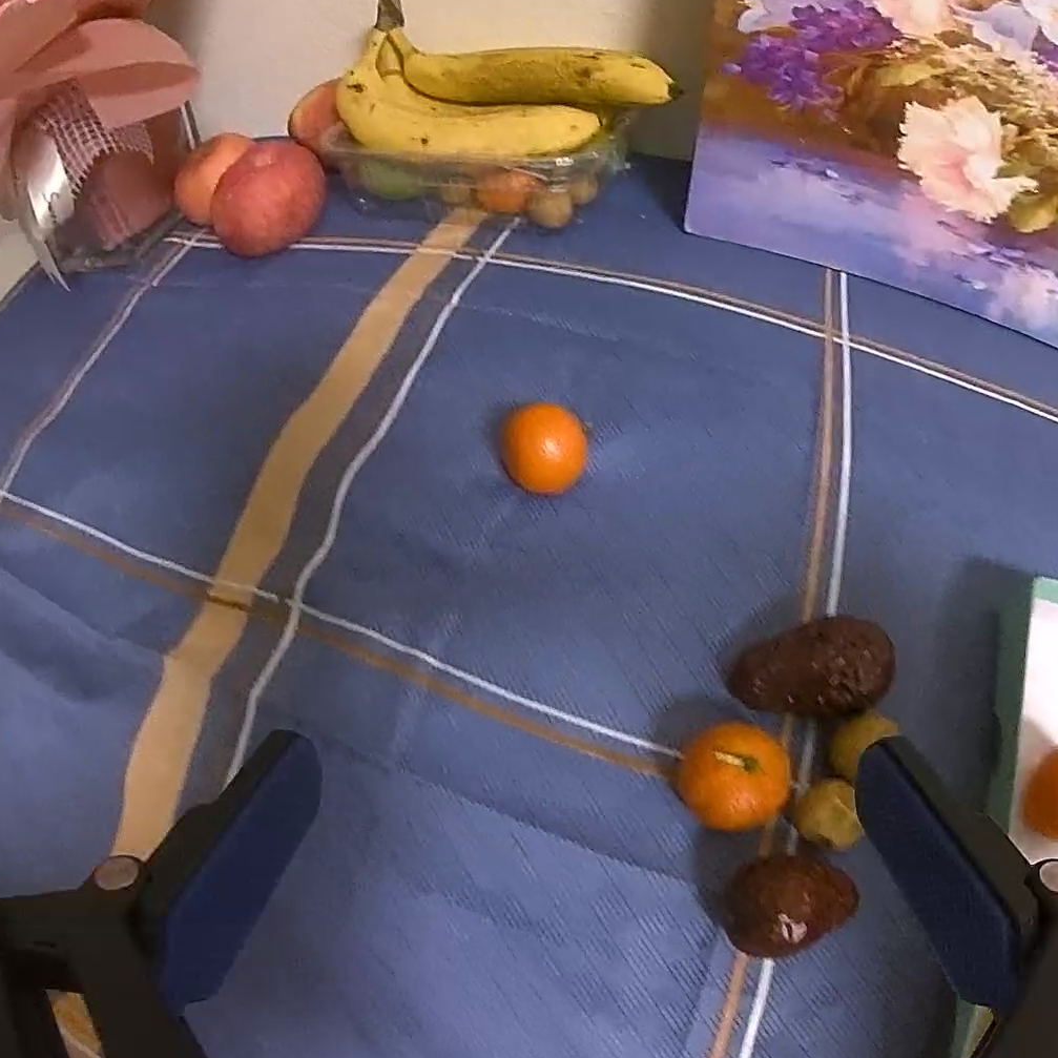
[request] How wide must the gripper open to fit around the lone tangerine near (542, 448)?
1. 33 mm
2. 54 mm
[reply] 1
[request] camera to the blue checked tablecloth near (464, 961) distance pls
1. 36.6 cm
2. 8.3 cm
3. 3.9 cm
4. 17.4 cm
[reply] 4
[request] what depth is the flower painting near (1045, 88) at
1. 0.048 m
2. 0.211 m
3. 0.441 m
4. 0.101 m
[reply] 2
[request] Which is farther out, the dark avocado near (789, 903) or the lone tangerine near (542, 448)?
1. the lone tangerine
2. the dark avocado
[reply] 1
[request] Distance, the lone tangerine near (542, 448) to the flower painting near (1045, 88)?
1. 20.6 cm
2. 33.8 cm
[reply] 2
